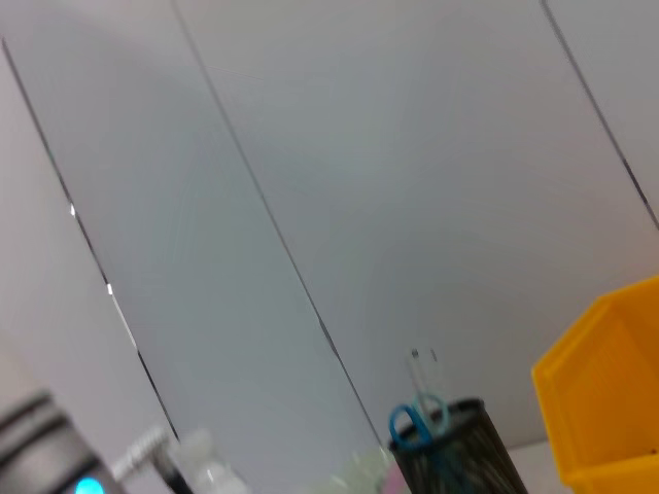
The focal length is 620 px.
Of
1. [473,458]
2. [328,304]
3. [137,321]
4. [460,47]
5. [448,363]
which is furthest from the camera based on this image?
[137,321]

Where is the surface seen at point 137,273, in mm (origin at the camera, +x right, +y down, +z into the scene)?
(-318, 40, 1001)

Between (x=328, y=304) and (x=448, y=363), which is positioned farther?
(x=328, y=304)

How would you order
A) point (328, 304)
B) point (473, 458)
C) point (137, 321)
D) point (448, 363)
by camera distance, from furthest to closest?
point (137, 321) → point (328, 304) → point (448, 363) → point (473, 458)

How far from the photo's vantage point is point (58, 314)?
3.207 ft

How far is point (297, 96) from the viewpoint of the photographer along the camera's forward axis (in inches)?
29.23

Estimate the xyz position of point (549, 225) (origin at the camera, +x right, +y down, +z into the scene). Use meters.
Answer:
(0.205, -0.022, 0.603)

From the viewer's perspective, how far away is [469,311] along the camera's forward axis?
67.1cm

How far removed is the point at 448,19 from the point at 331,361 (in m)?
0.431

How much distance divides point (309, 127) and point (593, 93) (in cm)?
31.9

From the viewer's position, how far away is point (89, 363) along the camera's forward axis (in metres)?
0.981

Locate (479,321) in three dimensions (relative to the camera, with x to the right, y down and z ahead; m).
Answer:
(0.153, 0.078, 0.666)

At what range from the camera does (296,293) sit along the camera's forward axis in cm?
81.1

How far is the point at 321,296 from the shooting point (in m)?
0.787

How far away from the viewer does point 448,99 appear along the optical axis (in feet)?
2.081

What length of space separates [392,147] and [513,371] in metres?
0.270

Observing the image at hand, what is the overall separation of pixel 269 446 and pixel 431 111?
538 millimetres

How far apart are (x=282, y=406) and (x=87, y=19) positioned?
64.0 cm

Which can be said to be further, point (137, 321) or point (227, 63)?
point (137, 321)

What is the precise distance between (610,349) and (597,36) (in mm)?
269

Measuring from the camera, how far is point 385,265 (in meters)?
0.720

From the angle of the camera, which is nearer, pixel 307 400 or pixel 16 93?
pixel 307 400

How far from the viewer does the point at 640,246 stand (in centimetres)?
56.0
